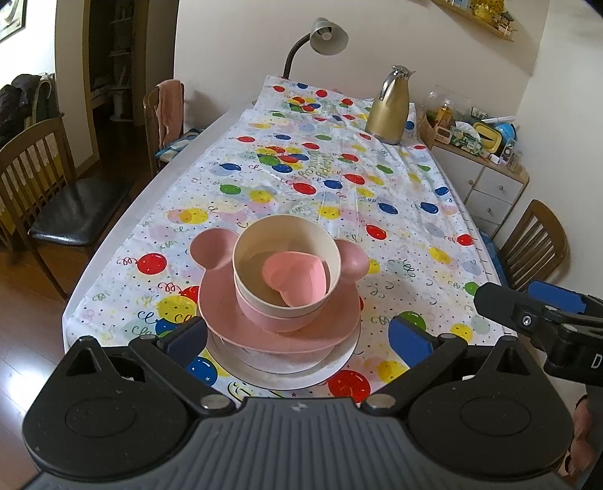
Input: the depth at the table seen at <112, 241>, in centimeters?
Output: Close to 41.9 centimeters.
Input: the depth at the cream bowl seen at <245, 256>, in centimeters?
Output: Close to 30.8 centimeters.
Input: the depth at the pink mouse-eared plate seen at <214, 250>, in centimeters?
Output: Close to 38.2 centimeters.
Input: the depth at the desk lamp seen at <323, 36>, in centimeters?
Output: Close to 83.3 centimeters.
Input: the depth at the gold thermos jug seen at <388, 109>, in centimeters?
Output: Close to 87.5 centimeters.
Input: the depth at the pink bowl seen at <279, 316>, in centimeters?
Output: Close to 28.5 centimeters.
